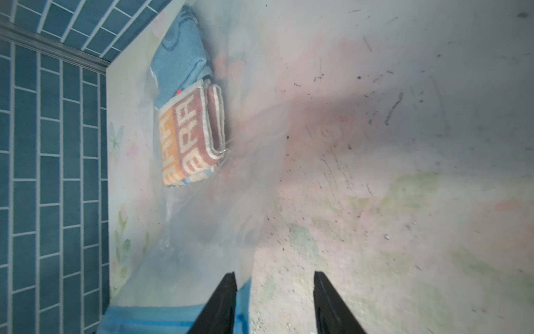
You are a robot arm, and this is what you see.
alignment move for the towel at (x=192, y=115)?
1. 11.4 cm to the left / 3.7 cm down 2. 11.4 cm to the left / 3.7 cm up 3. 11.4 cm to the right / 3.7 cm down 4. 11.4 cm to the right / 3.7 cm up
2.
how far do I still have to push forward to be even with the towel at (x=192, y=115)
1. 13.4 cm 2. 33.7 cm 3. 21.2 cm
3.
